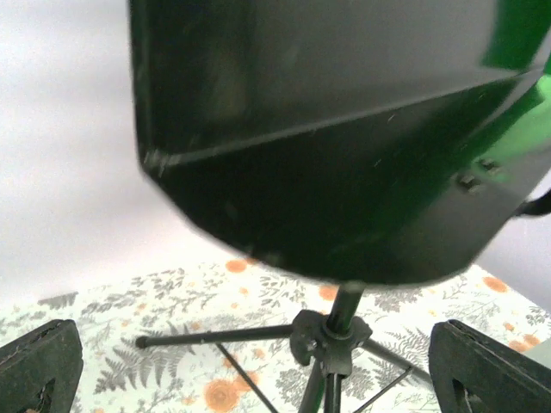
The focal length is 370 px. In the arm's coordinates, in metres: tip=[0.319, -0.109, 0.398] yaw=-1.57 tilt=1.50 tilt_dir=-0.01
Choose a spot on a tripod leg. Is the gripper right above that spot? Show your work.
Tripod leg: pixel (316, 382)
Where the gripper would land: below the picture
Gap right in the picture ~ 0.072 m
Gap up in the picture ~ 0.132 m
Picture right, in the arm's axes = (cos(yaw), sin(yaw)) = (cos(-1.57), sin(-1.57)) = (0.001, -1.000)
Picture up, in the arm's axes = (-sin(yaw), cos(yaw)) = (1.000, 0.001)
Move = gap right * picture right + gap up * picture up = 0.072 * (0.001, -1.000) + 0.132 * (1.000, 0.001) = (0.132, -0.072) m
New position = tip + move = (0.319, -0.109) + (0.132, -0.072) = (0.451, -0.181) m
Distance to move = sqrt(0.132**2 + (-0.072)**2) = 0.150 m
Lined up (within 0.02 m)? 0.150 >= 0.02, so no
